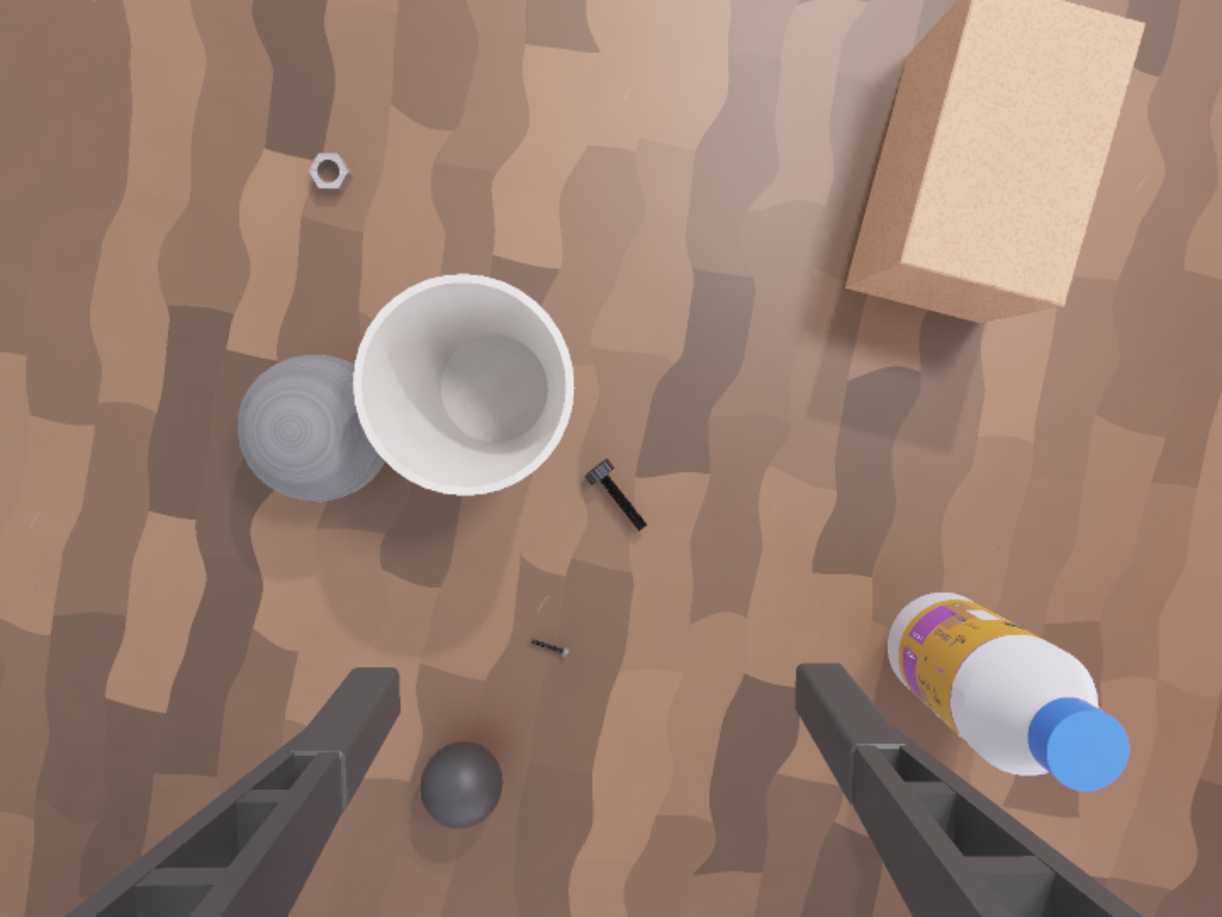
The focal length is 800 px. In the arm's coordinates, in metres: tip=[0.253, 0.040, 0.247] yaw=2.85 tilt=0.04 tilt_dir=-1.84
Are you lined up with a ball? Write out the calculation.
Ball: at (308, 430)
Spot straight below the gripper: (598, 505)
Error right in the picture ≈ -0.121 m
Error up in the picture ≈ 0.041 m
Picture right, in the arm's axes = (cos(yaw), sin(yaw)) = (cos(2.85), sin(2.85)) = (-0.958, 0.287)
Picture up, in the arm's axes = (-sin(yaw), cos(yaw)) = (-0.287, -0.958)
Move = error right * picture right + error up * picture up = -0.121 * (-0.958, 0.287) + 0.041 * (-0.287, -0.958) = (0.104, -0.074) m
New position = tip + move = (0.253, 0.040) + (0.104, -0.074) = (0.357, -0.034) m
Distance to move = sqrt(0.104^2 + (-0.074)^2) = 0.128 m
Lined up (within 0.02 m)? 0.128 >= 0.02, so no
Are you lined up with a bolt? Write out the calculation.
Bolt: at (615, 493)
Spot straight below the gripper: (598, 505)
Error right in the picture ≈ 0.008 m
Error up in the picture ≈ 0.008 m
Picture right, in the arm's axes = (cos(yaw), sin(yaw)) = (cos(2.85), sin(2.85)) = (-0.958, 0.287)
Picture up, in the arm's axes = (-sin(yaw), cos(yaw)) = (-0.287, -0.958)
Move = error right * picture right + error up * picture up = 0.008 * (-0.958, 0.287) + 0.008 * (-0.287, -0.958) = (-0.010, -0.005) m
New position = tip + move = (0.253, 0.040) + (-0.010, -0.005) = (0.243, 0.035) m
Distance to move = sqrt((-0.010)^2 + (-0.005)^2) = 0.011 m
Lined up (within 0.02 m)? 0.011 < 0.02, so yes
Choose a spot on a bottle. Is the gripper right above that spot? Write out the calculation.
Bottle: at (1007, 691)
Spot straight below the gripper: (598, 505)
Error right in the picture ≈ 0.159 m
Error up in the picture ≈ -0.061 m
Picture right, in the arm's axes = (cos(yaw), sin(yaw)) = (cos(2.85), sin(2.85)) = (-0.958, 0.287)
Picture up, in the arm's axes = (-sin(yaw), cos(yaw)) = (-0.287, -0.958)
Move = error right * picture right + error up * picture up = 0.159 * (-0.958, 0.287) + (-0.061) * (-0.287, -0.958) = (-0.135, 0.104) m
New position = tip + move = (0.253, 0.040) + (-0.135, 0.104) = (0.118, 0.144) m
Distance to move = sqrt((-0.135)^2 + 0.104^2) = 0.170 m
Lined up (within 0.02 m)? 0.170 >= 0.02, so no
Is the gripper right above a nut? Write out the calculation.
Nut: at (319, 168)
Spot straight below the gripper: (598, 505)
Error right in the picture ≈ -0.133 m
Error up in the picture ≈ 0.165 m
Picture right, in the arm's axes = (cos(yaw), sin(yaw)) = (cos(2.85), sin(2.85)) = (-0.958, 0.287)
Picture up, in the arm's axes = (-sin(yaw), cos(yaw)) = (-0.287, -0.958)
Move = error right * picture right + error up * picture up = -0.133 * (-0.958, 0.287) + 0.165 * (-0.287, -0.958) = (0.080, -0.196) m
New position = tip + move = (0.253, 0.040) + (0.080, -0.196) = (0.333, -0.156) m
Distance to move = sqrt(0.080^2 + (-0.196)^2) = 0.212 m
Lined up (within 0.02 m)? 0.212 >= 0.02, so no
